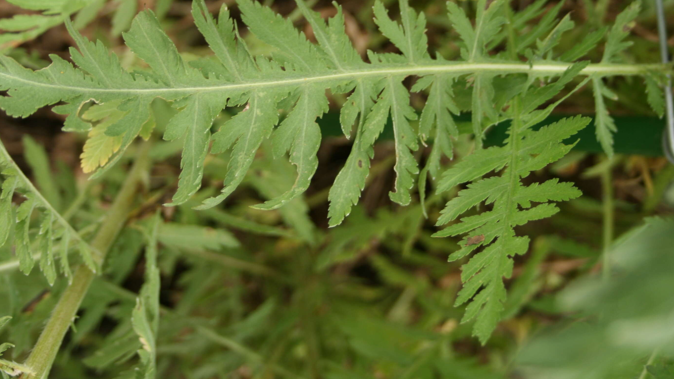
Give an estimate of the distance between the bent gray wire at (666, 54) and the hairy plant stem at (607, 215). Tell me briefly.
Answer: About 6.5 cm, straight-line.
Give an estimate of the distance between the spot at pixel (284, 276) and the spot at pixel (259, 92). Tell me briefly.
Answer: About 14.7 cm, straight-line.
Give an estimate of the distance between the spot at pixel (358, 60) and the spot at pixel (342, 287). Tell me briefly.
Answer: About 16.1 cm, straight-line.
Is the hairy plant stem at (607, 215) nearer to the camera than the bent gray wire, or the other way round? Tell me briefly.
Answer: Looks like the bent gray wire.
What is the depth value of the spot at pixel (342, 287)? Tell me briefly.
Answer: Depth: 32.0 cm.
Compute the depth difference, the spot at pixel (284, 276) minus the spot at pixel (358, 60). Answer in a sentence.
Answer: Depth difference is 12.6 cm.
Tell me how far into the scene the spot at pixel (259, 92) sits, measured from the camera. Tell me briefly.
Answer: About 17.6 cm from the camera.
